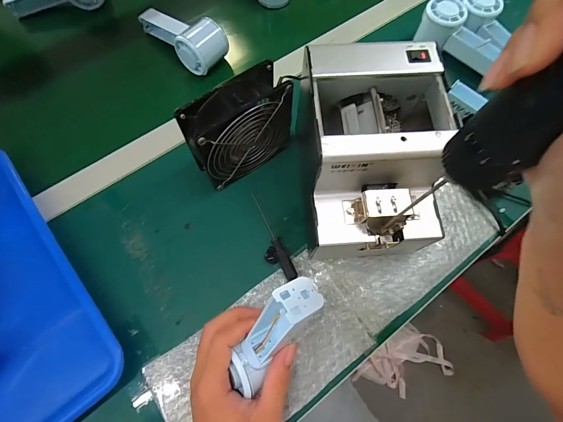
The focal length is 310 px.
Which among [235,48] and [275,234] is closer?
[275,234]

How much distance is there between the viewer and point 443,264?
0.35 m

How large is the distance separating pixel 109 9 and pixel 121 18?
0.02m

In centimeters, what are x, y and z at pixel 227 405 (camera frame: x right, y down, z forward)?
(-4.3, 15.6, 24.6)

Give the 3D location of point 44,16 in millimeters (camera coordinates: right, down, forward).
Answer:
(-390, -321, 503)

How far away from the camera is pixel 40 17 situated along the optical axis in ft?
1.64

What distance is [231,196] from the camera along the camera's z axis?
0.39 m

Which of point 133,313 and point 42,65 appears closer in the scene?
point 133,313

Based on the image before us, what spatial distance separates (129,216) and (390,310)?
0.33 m

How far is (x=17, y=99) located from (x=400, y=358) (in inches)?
58.67

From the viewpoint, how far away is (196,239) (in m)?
0.37

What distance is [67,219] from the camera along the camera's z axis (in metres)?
0.35

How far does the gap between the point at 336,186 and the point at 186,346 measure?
0.23m

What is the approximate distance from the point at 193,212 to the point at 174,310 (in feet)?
0.38

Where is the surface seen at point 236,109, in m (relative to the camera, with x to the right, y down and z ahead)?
(-0.044, -0.098, 0.295)

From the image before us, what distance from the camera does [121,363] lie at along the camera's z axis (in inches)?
11.77

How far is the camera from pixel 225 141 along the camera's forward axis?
1.021 ft

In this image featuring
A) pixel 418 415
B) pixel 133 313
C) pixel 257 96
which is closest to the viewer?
pixel 257 96

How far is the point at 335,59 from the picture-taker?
0.29m

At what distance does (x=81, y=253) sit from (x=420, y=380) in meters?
1.03

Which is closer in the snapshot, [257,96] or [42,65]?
[257,96]

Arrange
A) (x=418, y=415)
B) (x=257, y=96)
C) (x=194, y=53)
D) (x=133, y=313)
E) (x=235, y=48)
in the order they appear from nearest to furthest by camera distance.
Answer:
(x=257, y=96), (x=133, y=313), (x=194, y=53), (x=235, y=48), (x=418, y=415)

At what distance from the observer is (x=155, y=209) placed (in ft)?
1.25
